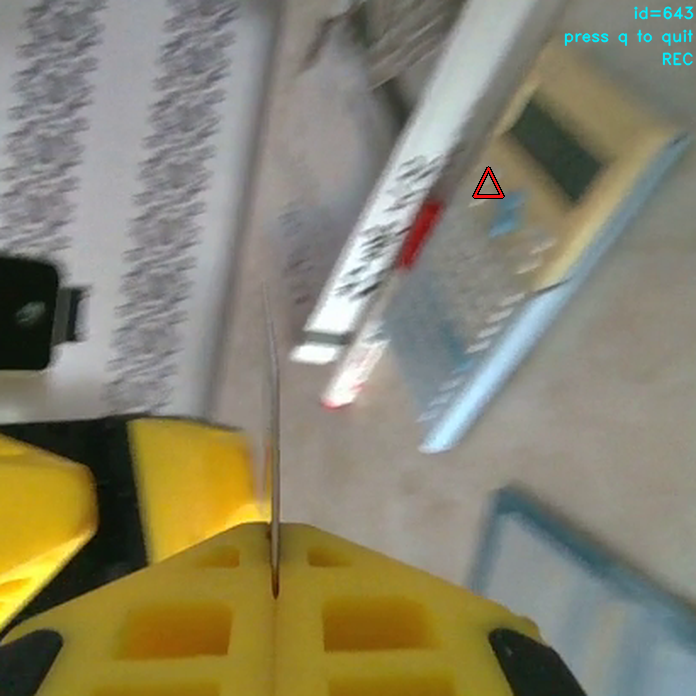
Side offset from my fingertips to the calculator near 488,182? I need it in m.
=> That's 0.093 metres to the right.
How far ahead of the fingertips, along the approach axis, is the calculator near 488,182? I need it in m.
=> Looks like 0.207 metres.
